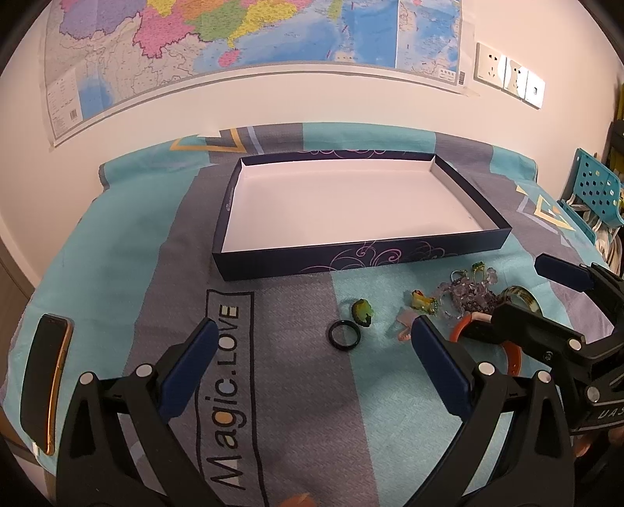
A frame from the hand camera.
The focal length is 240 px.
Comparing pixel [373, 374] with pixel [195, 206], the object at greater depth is pixel [195, 206].
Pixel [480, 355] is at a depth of 13.7 centimetres.
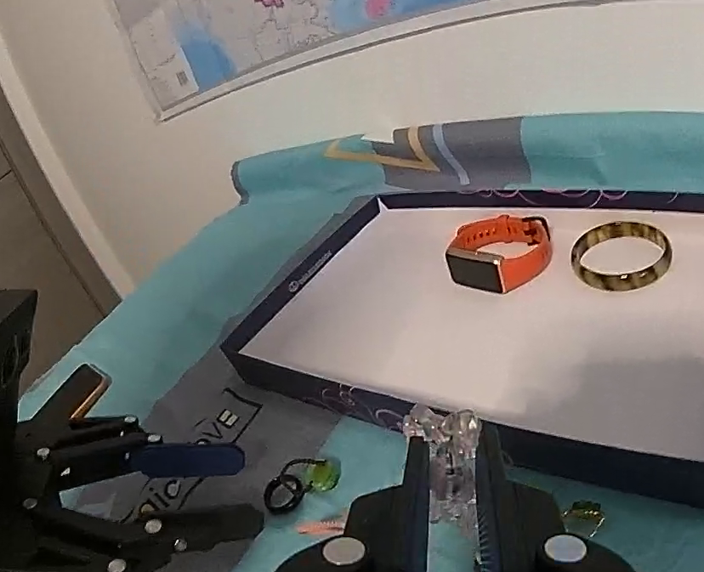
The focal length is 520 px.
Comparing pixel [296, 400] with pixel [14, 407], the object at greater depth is pixel [296, 400].
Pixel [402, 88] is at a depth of 48.4 centimetres.
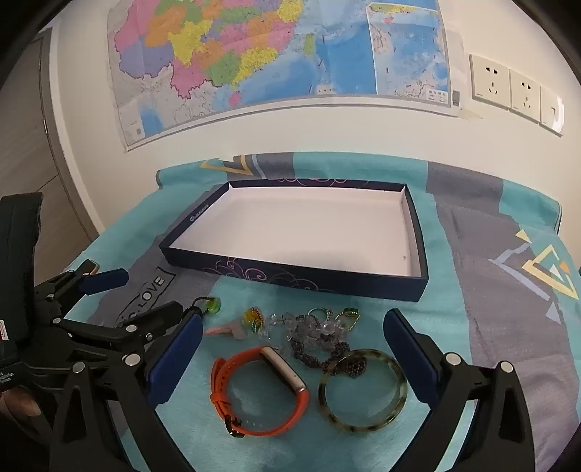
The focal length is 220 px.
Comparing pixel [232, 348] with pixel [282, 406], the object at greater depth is pixel [232, 348].
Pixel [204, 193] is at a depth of 42.1 centimetres.
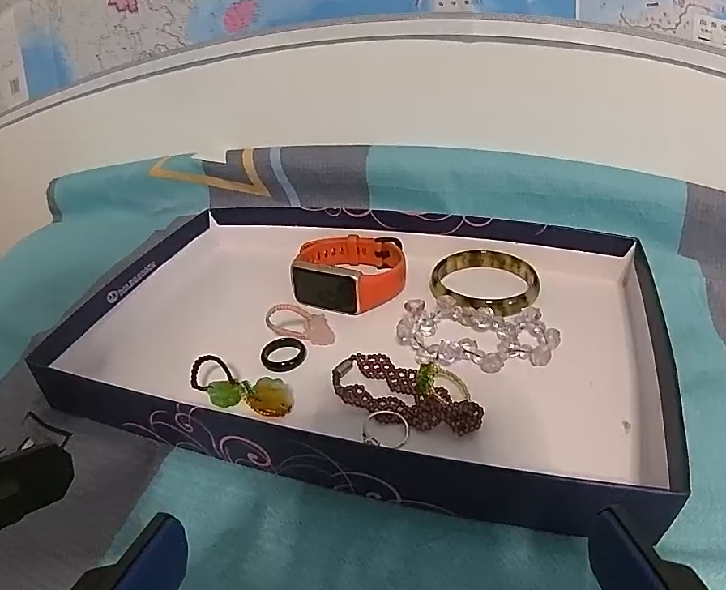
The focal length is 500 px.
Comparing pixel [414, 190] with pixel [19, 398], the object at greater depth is pixel [414, 190].
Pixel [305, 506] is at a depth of 16.8 centimetres.
